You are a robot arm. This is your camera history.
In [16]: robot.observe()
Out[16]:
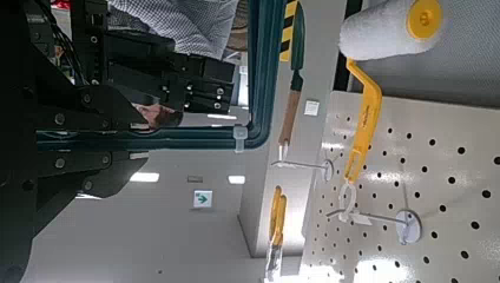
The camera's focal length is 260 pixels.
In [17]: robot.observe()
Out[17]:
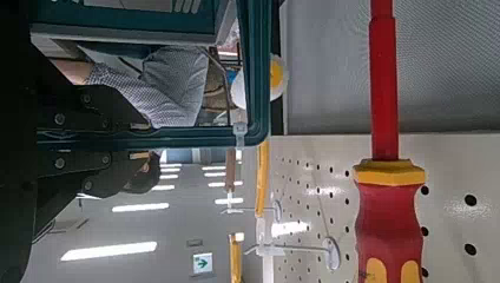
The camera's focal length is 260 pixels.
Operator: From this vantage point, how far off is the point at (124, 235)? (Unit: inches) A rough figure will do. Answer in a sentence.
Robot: The point at (124, 235) sits about 131 in away.
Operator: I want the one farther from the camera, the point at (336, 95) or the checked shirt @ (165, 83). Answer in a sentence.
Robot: I'd go with the checked shirt @ (165, 83).
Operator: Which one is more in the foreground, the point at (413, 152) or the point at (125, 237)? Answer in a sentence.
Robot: That would be the point at (413, 152).
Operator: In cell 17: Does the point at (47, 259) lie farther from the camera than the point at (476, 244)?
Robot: yes
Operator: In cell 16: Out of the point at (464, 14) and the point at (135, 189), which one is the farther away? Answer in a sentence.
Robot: The point at (135, 189), it's more distant.
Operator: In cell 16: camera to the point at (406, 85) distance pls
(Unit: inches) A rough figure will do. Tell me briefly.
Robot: Estimated at 13 in.
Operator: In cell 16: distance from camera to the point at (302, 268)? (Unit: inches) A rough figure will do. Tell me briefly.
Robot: 20 in or so.
